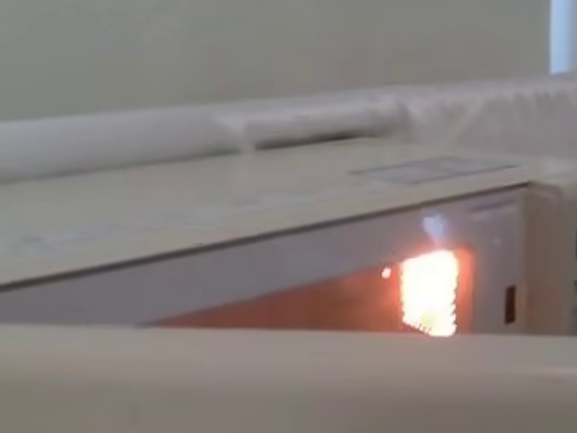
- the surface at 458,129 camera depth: 71.9 centimetres
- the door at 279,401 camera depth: 17.0 centimetres
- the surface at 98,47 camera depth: 62.9 centimetres
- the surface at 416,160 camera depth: 47.7 centimetres
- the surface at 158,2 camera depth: 65.2 centimetres
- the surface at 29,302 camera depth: 24.0 centimetres
